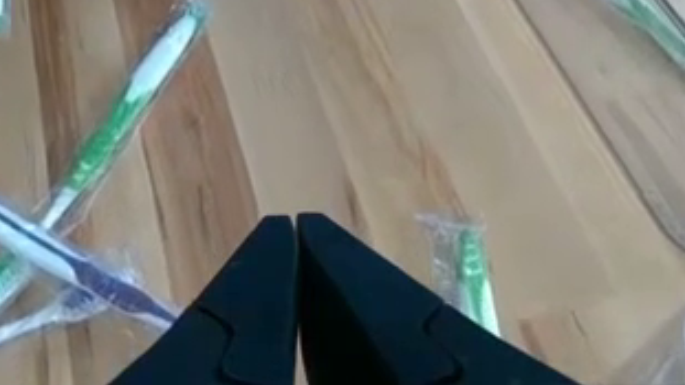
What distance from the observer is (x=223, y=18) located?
1.168 ft

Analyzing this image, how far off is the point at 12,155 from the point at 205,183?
88 mm

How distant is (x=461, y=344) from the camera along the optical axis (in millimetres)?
69

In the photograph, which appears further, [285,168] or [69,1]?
[69,1]

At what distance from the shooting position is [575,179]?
33.7cm

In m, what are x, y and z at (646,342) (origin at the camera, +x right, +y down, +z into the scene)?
(0.116, 0.057, 0.304)

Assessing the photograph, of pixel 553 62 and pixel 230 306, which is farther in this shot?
pixel 553 62

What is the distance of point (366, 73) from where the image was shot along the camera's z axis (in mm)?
350

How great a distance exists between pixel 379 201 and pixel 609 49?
0.502 ft

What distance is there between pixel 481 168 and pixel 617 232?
0.201 ft

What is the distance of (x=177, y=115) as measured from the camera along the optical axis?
1.063ft

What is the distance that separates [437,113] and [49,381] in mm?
205

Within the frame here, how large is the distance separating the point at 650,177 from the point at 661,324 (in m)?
0.070

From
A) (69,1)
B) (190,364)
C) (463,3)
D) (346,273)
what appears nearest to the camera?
(190,364)

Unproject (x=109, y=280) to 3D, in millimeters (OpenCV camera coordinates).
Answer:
(-88, 33, 263)

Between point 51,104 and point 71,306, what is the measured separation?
10.2cm

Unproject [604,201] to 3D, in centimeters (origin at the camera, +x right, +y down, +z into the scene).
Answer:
(11.2, 0.3, 33.3)

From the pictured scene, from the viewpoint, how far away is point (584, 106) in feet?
1.173

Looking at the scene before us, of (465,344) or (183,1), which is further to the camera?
(183,1)

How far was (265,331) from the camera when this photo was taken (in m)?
0.069

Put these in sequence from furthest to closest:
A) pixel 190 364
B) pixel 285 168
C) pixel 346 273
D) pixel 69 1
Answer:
pixel 69 1 → pixel 285 168 → pixel 346 273 → pixel 190 364

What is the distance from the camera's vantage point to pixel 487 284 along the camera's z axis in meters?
0.302

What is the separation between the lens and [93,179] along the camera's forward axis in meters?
0.301
